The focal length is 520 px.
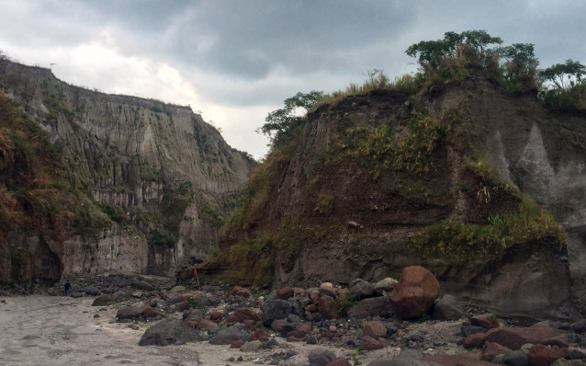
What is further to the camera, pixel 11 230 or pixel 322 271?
pixel 11 230

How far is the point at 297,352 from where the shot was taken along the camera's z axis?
8710mm

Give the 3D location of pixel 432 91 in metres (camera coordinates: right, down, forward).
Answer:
(4.46, -2.93, 16.66)

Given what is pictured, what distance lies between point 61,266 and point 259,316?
22226 millimetres

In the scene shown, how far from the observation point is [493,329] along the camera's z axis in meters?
8.39

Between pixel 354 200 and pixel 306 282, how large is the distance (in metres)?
3.02

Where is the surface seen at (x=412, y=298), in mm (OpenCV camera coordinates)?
(2388, 2299, 10278)

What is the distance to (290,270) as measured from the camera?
57.4 feet

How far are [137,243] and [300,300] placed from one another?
58.0 m

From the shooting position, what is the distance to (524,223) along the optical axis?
12.6 metres

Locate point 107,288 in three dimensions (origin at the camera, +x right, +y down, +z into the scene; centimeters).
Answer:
(-1210, 684, 3318)

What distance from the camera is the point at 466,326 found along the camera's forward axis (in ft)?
30.6

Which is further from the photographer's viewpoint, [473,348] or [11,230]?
[11,230]

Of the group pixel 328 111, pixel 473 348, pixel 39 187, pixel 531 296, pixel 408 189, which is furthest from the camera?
pixel 39 187

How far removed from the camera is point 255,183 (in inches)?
976

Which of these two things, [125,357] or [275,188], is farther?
[275,188]

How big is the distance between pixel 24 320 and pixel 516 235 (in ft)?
42.4

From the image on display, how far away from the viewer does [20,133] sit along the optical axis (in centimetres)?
3140

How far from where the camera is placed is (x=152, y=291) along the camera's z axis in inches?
911

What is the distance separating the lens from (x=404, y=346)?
348 inches

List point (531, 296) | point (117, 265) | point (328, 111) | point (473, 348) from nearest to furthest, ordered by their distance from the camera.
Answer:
1. point (473, 348)
2. point (531, 296)
3. point (328, 111)
4. point (117, 265)

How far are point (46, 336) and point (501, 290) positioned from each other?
10.3 metres

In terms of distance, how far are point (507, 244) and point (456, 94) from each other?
17.9 feet
